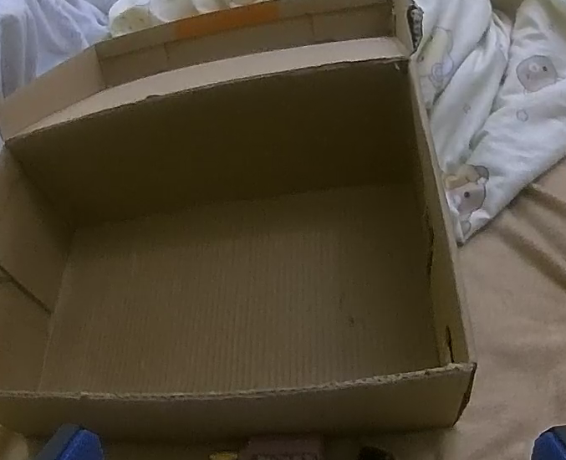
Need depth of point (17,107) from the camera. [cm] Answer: Point (17,107) sits about 35.3 cm away.
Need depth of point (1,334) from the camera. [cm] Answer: Point (1,334) sits about 30.1 cm away.
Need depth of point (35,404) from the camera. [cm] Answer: Point (35,404) sits about 22.2 cm away.
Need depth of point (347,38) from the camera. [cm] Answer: Point (347,38) sits about 43.4 cm away.
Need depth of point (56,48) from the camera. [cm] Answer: Point (56,48) sits about 65.6 cm away.
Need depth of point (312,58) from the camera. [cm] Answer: Point (312,58) sits about 31.4 cm away.
